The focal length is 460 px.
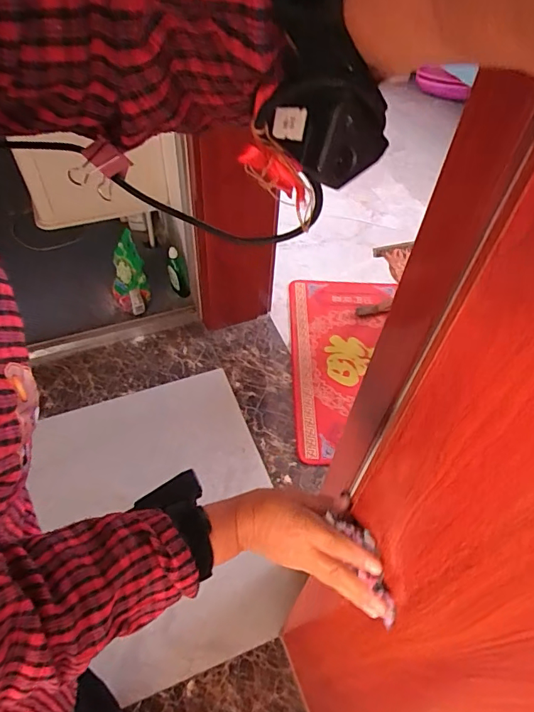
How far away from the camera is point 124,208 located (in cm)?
143.1

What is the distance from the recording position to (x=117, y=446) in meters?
1.319

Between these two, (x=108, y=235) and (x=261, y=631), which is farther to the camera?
(x=108, y=235)

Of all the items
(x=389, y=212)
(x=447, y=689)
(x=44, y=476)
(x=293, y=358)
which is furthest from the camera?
(x=389, y=212)

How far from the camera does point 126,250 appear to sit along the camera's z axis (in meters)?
1.488

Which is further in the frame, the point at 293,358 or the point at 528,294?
the point at 293,358

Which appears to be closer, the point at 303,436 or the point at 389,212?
the point at 303,436

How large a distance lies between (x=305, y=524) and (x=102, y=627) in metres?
0.183

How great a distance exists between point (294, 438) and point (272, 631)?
484 mm

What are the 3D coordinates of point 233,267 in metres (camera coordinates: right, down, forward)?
(-0.115, -0.304, 1.571)

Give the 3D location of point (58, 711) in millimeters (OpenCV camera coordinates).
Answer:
(-303, 516, 666)

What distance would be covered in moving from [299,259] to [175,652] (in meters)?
1.237

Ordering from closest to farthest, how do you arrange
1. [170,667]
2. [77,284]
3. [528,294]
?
[528,294] < [170,667] < [77,284]

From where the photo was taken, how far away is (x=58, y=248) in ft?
5.403

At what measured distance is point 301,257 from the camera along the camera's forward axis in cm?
166.6

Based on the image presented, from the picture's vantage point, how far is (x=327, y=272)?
1.651 metres

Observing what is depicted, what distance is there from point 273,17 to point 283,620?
43.67 inches

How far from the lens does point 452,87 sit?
2038 mm

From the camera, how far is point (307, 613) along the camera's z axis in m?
1.022

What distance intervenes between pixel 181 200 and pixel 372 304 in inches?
28.70

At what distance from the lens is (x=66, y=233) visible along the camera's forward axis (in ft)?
5.372

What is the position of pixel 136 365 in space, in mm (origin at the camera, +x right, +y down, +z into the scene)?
(-412, 29, 1454)

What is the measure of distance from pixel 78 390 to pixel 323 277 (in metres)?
0.903
